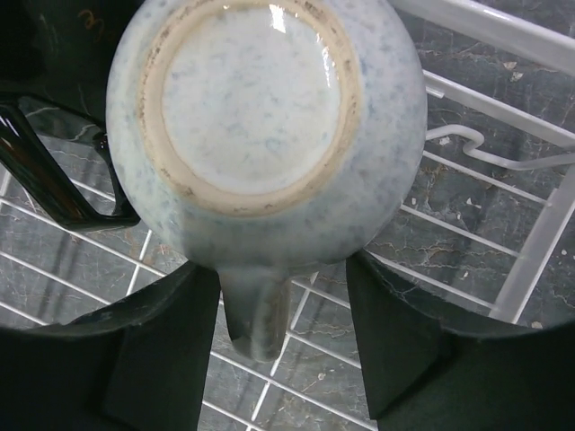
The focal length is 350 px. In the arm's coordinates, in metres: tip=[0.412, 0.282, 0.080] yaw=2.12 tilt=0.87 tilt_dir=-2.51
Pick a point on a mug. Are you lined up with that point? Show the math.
Mug: at (266, 120)
Spot straight below the gripper: (283, 256)
Offset right in the image: about 0.003 m
Offset up in the image: about 0.041 m
Image right, in the arm's axes = (cos(yaw), sin(yaw)) = (cos(2.12), sin(2.12)) = (-0.522, 0.853)
Image up, in the arm's axes = (-sin(yaw), cos(yaw)) = (-0.853, -0.522)
Move = offset right * image right + offset up * image up = 0.003 * (-0.522, 0.853) + 0.041 * (-0.853, -0.522) = (-0.037, -0.019) m
New position = tip + move = (0.412, 0.282) + (-0.037, -0.019) = (0.375, 0.263) m
Distance to move = sqrt((-0.037)^2 + (-0.019)^2) = 0.042 m
Lined up (within 0.02 m)? 0.042 >= 0.02, so no
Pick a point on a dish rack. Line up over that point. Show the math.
Dish rack: at (250, 415)
Spot straight below the gripper: (283, 256)
Offset right in the image: about -0.027 m
Offset up in the image: about -0.113 m
Image right, in the arm's axes = (cos(yaw), sin(yaw)) = (cos(2.12), sin(2.12)) = (-0.522, 0.853)
Image up, in the arm's axes = (-sin(yaw), cos(yaw)) = (-0.853, -0.522)
Move = offset right * image right + offset up * image up = -0.027 * (-0.522, 0.853) + (-0.113) * (-0.853, -0.522) = (0.110, 0.036) m
New position = tip + move = (0.412, 0.282) + (0.110, 0.036) = (0.522, 0.318) m
Distance to move = sqrt(0.110^2 + 0.036^2) = 0.116 m
Lined up before moving (within 0.02 m)? 0.116 >= 0.02, so no
